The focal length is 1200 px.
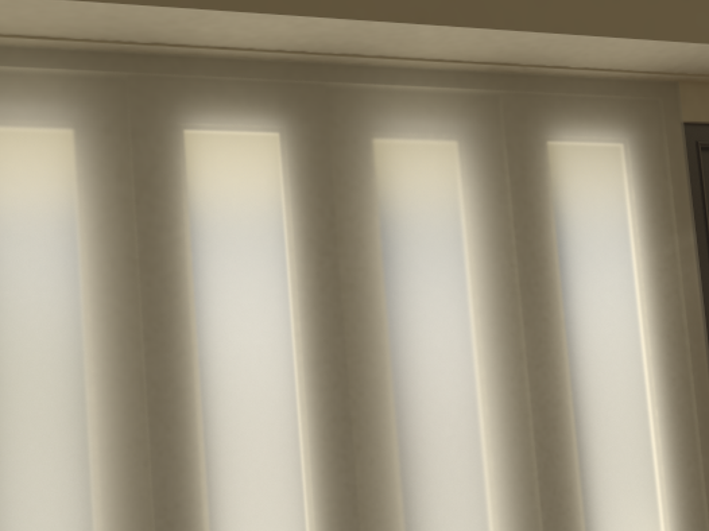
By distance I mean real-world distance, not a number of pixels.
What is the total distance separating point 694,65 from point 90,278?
1.93 meters

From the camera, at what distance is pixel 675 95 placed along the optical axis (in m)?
3.79

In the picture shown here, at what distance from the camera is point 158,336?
3.09 meters

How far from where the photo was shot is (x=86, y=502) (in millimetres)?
2939

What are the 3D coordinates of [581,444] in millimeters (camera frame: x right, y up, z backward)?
(660, -519, -3436)

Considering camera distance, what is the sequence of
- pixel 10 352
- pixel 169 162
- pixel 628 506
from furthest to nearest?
pixel 628 506 → pixel 169 162 → pixel 10 352

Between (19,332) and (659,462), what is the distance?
1869mm

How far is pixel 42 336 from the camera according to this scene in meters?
2.99

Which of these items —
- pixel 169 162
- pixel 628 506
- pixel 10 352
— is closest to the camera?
pixel 10 352

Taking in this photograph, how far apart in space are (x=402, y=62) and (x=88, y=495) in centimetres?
149

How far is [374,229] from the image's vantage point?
11.0 feet

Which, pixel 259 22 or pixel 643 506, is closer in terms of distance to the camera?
pixel 259 22

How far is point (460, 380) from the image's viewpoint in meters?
3.35

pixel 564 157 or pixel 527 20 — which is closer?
pixel 527 20

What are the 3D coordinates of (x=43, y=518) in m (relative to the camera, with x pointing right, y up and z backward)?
(-0.76, -0.62, -2.90)

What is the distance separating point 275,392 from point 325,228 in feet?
1.57

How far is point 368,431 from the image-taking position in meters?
3.22

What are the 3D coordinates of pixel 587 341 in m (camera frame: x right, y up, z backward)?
(0.69, -0.23, -3.51)

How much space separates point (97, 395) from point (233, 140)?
2.56ft

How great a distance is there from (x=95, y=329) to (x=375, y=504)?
0.87 meters

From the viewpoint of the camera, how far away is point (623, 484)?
3.46 m

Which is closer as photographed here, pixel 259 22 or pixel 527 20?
pixel 259 22

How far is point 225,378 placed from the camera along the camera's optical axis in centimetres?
312
